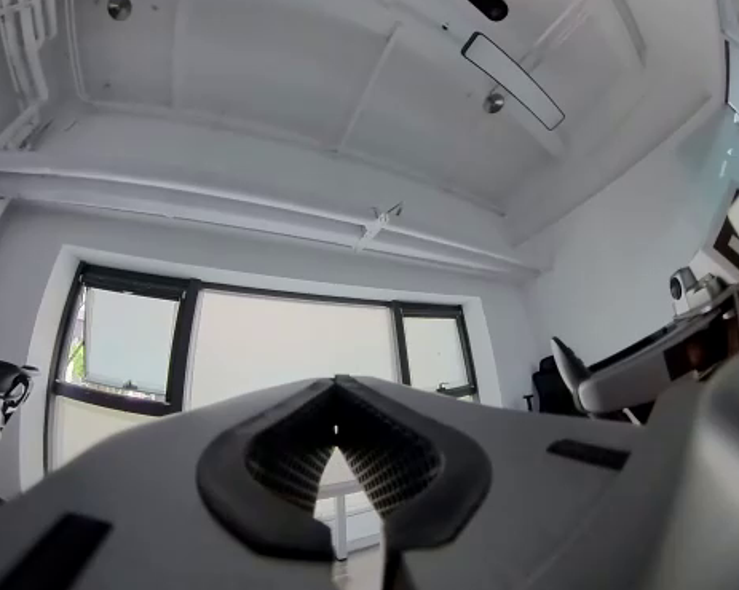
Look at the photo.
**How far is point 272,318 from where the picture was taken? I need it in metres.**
1.681

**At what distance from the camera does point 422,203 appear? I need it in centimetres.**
233.9

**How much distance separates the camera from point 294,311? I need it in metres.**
1.786

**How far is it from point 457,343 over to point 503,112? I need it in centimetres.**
240.3

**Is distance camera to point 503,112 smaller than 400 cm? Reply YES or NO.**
YES

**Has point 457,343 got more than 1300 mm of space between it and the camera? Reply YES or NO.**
YES

